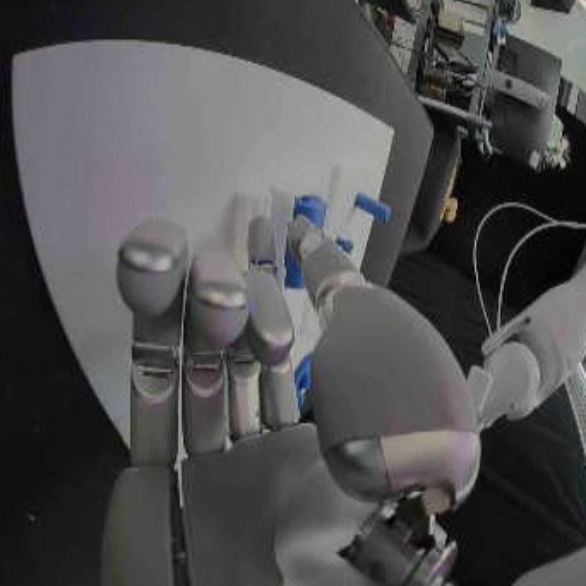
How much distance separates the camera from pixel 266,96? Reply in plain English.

I'd say 4.7 inches.

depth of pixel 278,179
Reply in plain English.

Depth: 6.2 inches.

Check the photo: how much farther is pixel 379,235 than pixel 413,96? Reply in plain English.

4.8 inches more distance.

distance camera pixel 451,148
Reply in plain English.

Pixel 451,148 sits about 42.3 inches away.

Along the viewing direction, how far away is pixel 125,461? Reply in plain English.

It's about 5.5 inches away.

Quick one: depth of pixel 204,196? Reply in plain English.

Roughly 4.7 inches from the viewpoint.

